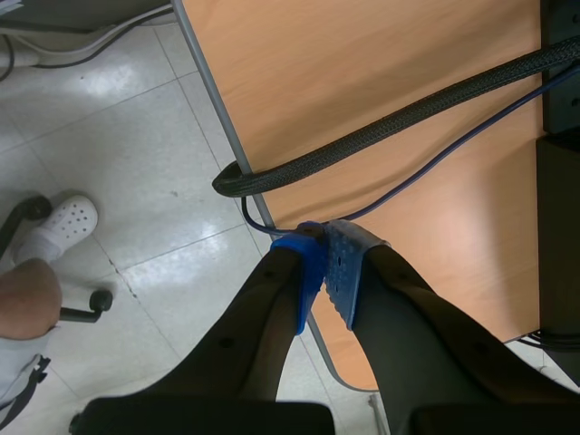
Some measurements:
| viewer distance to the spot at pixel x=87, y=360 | 1234 millimeters |
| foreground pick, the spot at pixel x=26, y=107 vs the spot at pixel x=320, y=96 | The spot at pixel x=320, y=96 |
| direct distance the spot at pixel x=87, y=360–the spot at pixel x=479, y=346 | 1462 millimeters |
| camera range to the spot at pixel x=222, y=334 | 72 millimeters |
